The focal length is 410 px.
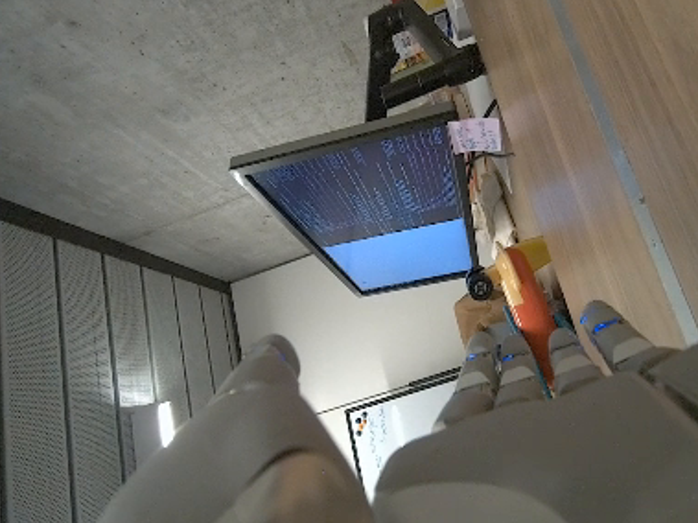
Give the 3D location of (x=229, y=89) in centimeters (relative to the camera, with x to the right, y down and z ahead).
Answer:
(-34.7, -47.4, 137.2)

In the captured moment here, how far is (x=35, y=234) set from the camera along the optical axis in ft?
5.49

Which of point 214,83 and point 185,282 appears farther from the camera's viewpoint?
point 185,282

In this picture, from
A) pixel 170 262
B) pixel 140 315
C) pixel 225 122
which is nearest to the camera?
pixel 225 122

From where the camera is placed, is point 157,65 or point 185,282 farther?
point 185,282

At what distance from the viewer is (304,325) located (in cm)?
246.1

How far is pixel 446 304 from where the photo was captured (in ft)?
7.48

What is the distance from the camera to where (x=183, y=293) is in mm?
2253

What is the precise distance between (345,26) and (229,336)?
5.721 ft

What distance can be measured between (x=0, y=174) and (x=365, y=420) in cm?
158.6

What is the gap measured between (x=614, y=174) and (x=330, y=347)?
222.3cm

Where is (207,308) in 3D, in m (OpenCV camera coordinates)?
(-0.751, 0.249, 2.386)

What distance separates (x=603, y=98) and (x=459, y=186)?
497 mm

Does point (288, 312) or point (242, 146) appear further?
point (288, 312)

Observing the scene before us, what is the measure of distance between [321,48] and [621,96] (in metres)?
1.19

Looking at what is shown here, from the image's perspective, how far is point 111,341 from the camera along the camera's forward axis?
1806mm

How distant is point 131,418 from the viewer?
1.77 metres

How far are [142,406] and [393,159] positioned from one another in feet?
5.37

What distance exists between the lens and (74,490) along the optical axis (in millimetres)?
1496

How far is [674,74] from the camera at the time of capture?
0.17 meters

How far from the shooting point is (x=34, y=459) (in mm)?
1423

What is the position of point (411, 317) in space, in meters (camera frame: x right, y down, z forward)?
(0.373, 0.303, 2.315)

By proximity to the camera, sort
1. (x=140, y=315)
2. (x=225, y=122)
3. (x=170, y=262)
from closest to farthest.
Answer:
(x=225, y=122)
(x=140, y=315)
(x=170, y=262)
